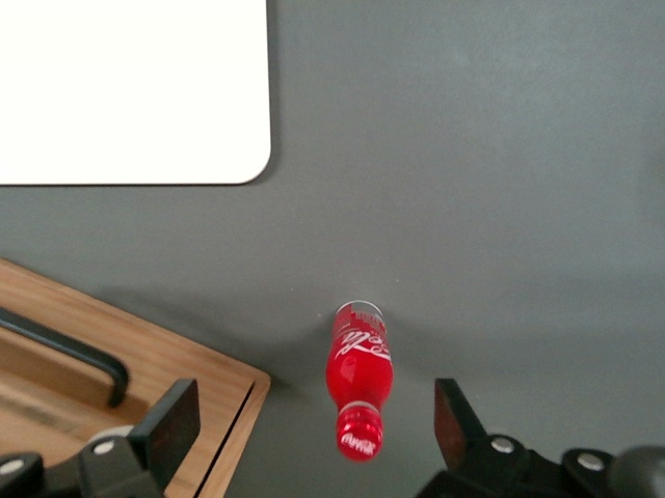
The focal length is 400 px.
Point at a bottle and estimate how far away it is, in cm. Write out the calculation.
Location: (358, 375)
Endpoints: (326, 381), (392, 381)
Size in pixels = 392 - 326 = 66 px
True size ≈ 4.9 cm
Distance = focal length * true size / size in pixels = 400 * 4.9 / 66 = 29.7 cm
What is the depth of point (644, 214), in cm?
38.9
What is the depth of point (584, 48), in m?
0.362
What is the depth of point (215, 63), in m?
0.369
